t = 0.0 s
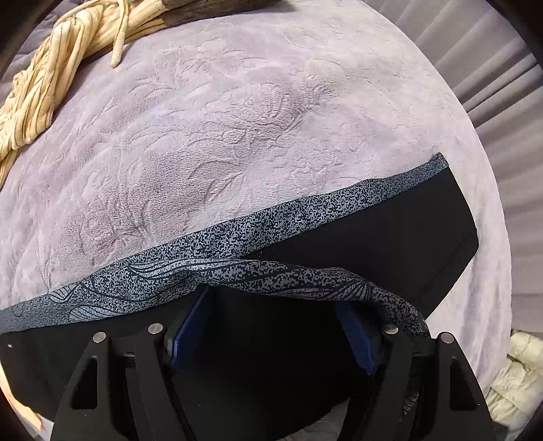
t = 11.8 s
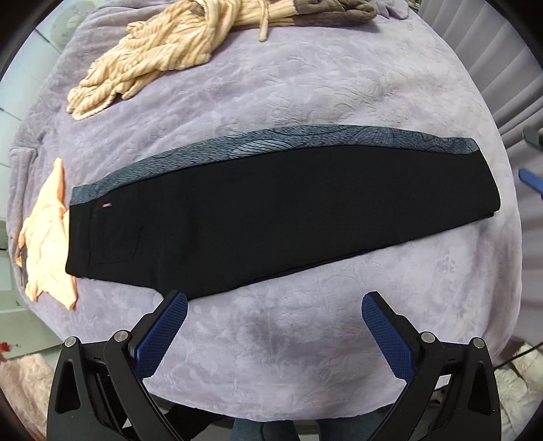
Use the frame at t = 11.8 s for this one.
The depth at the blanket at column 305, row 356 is 23 cm.
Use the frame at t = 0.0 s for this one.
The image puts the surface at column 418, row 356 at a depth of 6 cm.
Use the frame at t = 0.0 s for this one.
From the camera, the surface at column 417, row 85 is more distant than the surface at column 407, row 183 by 3 cm.
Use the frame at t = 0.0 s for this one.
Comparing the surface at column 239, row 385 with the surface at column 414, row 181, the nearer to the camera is the surface at column 239, row 385.
